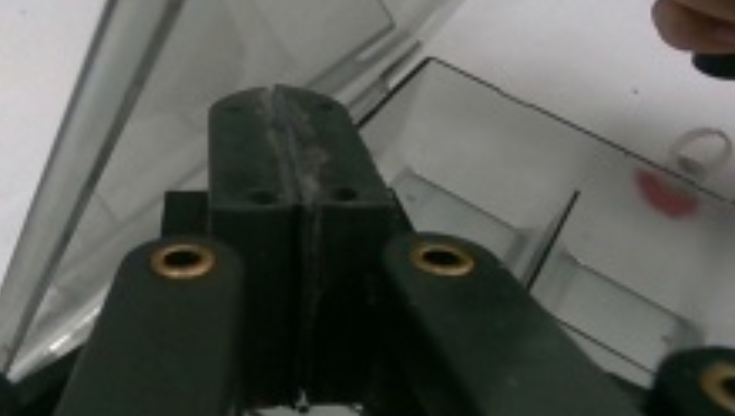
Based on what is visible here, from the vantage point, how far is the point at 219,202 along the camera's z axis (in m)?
0.085

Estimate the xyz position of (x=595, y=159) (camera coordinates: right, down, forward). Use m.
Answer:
(0.068, -0.015, 0.239)

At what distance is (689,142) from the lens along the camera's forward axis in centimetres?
33.9

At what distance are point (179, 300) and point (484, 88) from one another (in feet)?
0.594

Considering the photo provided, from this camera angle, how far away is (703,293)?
0.820 ft

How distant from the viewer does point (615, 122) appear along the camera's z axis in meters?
0.341

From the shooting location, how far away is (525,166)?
249 mm

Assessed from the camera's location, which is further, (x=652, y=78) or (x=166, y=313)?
(x=652, y=78)

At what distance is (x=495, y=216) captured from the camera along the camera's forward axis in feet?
0.873

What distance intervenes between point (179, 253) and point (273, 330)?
1.6cm

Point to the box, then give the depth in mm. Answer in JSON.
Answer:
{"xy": [679, 266], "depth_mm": 249}

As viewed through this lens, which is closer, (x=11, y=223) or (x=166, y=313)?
(x=166, y=313)

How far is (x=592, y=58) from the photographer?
383mm

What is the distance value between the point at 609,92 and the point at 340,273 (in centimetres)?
30.1

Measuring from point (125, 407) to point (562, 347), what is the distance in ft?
0.127

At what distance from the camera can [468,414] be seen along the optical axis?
2.42 inches

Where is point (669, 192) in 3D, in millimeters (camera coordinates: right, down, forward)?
(87, -5, 236)

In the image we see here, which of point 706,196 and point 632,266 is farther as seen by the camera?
point 632,266
